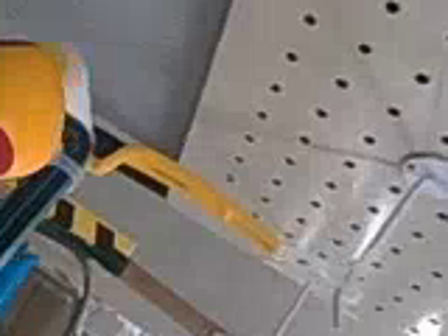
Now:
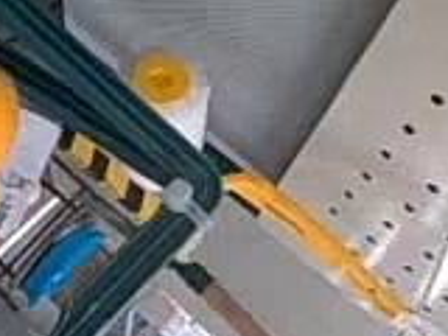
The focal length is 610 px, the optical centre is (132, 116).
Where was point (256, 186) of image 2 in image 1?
[141, 154]
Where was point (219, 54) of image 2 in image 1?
[108, 47]
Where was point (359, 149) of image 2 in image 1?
[239, 114]
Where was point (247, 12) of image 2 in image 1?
[125, 3]
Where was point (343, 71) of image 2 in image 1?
[216, 46]
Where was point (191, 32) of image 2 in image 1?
[79, 29]
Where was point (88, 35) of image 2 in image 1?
out of view
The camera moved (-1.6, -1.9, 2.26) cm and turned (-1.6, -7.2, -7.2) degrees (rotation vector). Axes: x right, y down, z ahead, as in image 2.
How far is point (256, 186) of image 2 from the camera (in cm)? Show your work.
Match in image 1: (141, 154)
Lens distortion: small
With the camera's turn undone = (141, 154) rotated by (1.6, 7.2, 7.2) degrees = (214, 143)
Parallax in y = 143 - 186 = -43 px
Pixels from centre = 143 - 116 = 27 px
Depth = (focal length × move down - pixels from centre × move ahead) / parallax = (610 × (-1.9) - 27 × 2.26) / (-43) = (-1159 - 61.02) / (-43) = -1220.02 / (-43) = 28.4 cm
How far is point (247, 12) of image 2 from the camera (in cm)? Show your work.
Match in image 1: (125, 3)
Lens distortion: small
With the camera's turn undone = (125, 3) rotated by (1.6, 7.2, 7.2) degrees = (217, -11)
Parallax in x = 217 - 247 = -30 px
Pixels from centre = 217 - 132 = 85 px
Depth = (focal length × move right - pixels from centre × move ahead) / parallax = (610 × (-1.6) - 85 × 2.26) / (-30) = (-976 - 192.1) / (-30) = -1168.1 / (-30) = 38.9 cm
